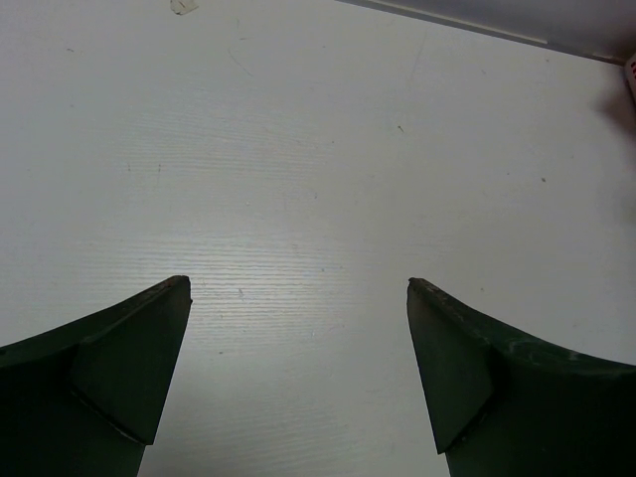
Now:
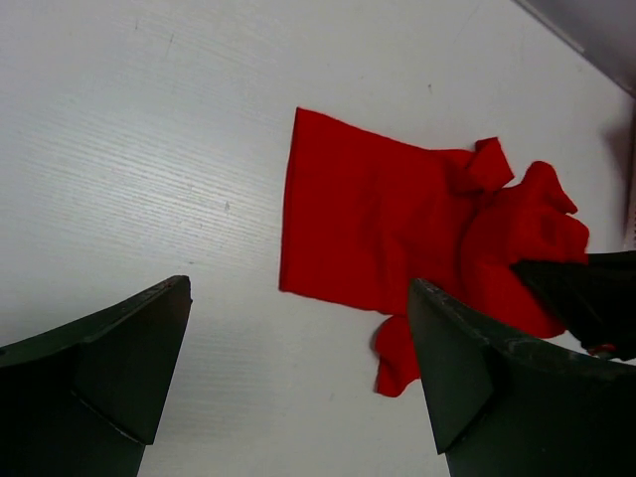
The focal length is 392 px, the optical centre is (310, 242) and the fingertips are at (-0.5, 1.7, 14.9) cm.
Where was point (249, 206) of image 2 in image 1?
[261, 286]
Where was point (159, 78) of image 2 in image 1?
[156, 202]
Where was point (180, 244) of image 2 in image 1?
[207, 339]
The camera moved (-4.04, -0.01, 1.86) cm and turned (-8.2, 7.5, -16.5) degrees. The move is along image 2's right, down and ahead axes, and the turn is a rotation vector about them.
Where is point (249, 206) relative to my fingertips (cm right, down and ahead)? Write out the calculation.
Match in image 1: (261, 286)
Lens distortion: small
Without the rotation = (261, 286) rotated by (8.2, -7.5, 16.5) degrees = (206, 207)
Parallax in x = 206 - 249 = -43 px
Pixels from centre = 206 - 310 = -104 px
Depth = (focal length * move right - pixels from centre * move ahead) / parallax = (392 * (-4.04) - (-104) * 1.86) / (-43) = (-1583.68 - (-193.44)) / (-43) = -1390.24 / (-43) = 32.3 cm
Right of the camera = (x - centre x) * depth / focal length = (249 - 310) * 32.3 / 392 = -5.0 cm
Down from the camera = (y - centre y) * depth / focal length = (206 - 242) * 32.3 / 392 = -3.0 cm
Offset = (right, down, depth) - fingertips = (-5.0, -3.0, 32.3) - (-0.5, 1.7, 14.9) = (-4.5, -4.7, 17.4) cm
Would the fingertips close on that exact spot? no
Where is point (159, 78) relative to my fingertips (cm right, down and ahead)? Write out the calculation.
Match in image 1: (156, 202)
Lens distortion: small
Without the rotation = (156, 202) rotated by (8.2, -7.5, 16.5) degrees = (116, 86)
Parallax in x = 116 - 159 = -43 px
Pixels from centre = 116 - 310 = -194 px
Depth = (focal length * move right - pixels from centre * move ahead) / parallax = (392 * (-4.04) - (-194) * 1.86) / (-43) = (-1583.68 - (-360.84)) / (-43) = -1222.84 / (-43) = 28.4 cm
Right of the camera: about -11.1 cm
Down from the camera: about -12.0 cm
Offset = (right, down, depth) - fingertips = (-11.1, -12.0, 28.4) - (-0.5, 1.7, 14.9) = (-10.6, -13.7, 13.5) cm
Would the fingertips close on that exact spot? no
